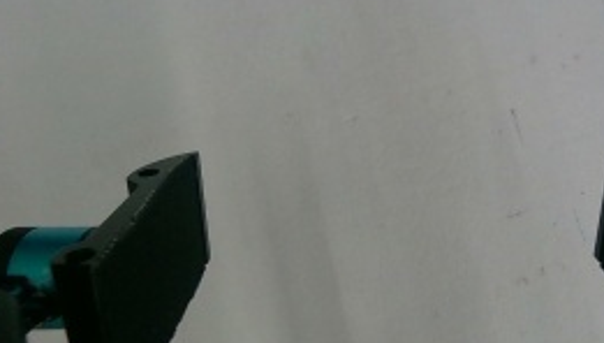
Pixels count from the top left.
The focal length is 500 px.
How far is the spot at (28, 103) from me, looking through this camera?
I'd say 20.3 cm.
Estimate the true distance between the spot at (112, 42) and the spot at (531, 205).
Roughly 18.8 cm.
Report the depth value at the spot at (348, 12).
I'd estimate 21.5 cm.
Based on this photo, what's the distance between the spot at (28, 103) and the spot at (52, 144)?
It comes to 1.9 cm.
How far from the spot at (119, 246) is the spot at (348, 12)?
That's roughly 16.9 cm.
Range to the spot at (119, 246)?
Estimated at 7.3 cm.
